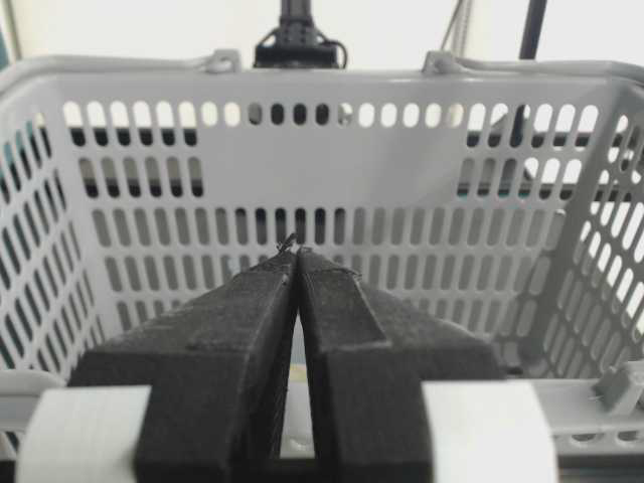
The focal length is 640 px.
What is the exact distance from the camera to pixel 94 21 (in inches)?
47.44

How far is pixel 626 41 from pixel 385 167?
100.5 centimetres

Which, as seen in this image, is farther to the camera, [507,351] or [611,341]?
[507,351]

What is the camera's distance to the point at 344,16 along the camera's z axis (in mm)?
1156

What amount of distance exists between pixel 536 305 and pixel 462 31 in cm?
74.5

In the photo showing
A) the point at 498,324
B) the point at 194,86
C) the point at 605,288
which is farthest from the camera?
the point at 498,324

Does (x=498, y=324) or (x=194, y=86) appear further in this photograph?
(x=498, y=324)

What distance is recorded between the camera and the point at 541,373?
53.8 cm

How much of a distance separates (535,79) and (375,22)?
2.655ft

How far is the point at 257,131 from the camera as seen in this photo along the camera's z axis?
16.86 inches

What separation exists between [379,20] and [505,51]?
24.1 cm

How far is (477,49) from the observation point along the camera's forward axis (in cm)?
117.6

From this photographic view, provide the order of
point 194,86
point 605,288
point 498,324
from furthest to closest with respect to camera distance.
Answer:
point 498,324 → point 605,288 → point 194,86

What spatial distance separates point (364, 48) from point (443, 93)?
0.818m

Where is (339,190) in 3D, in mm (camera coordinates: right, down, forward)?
(21, -33, 459)

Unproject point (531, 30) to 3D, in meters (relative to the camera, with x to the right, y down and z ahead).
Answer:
(0.386, -0.360, 1.112)

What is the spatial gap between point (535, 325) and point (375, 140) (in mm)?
236

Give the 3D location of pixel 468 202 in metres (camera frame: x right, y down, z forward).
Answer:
(0.118, -0.026, 0.477)

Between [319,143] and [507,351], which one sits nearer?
[319,143]

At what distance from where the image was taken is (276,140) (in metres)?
0.433

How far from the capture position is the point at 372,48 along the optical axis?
1.184m

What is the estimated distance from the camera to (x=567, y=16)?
3.934ft

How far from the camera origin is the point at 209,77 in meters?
0.397
